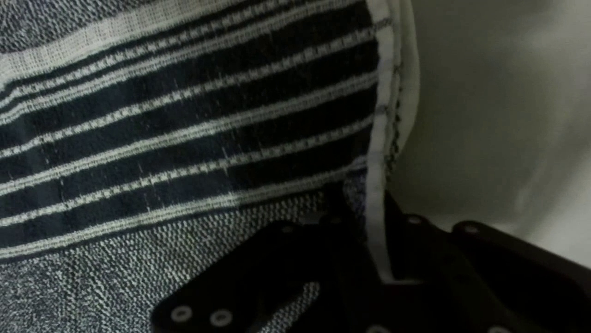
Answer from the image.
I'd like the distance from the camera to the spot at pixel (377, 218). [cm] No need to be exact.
13 centimeters

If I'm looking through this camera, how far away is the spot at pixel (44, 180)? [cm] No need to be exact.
18 centimeters

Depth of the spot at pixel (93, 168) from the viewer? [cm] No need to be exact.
18 centimeters

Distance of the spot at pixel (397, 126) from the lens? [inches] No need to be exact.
6 inches

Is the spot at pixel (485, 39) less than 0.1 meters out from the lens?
No

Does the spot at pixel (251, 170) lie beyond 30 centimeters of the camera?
No

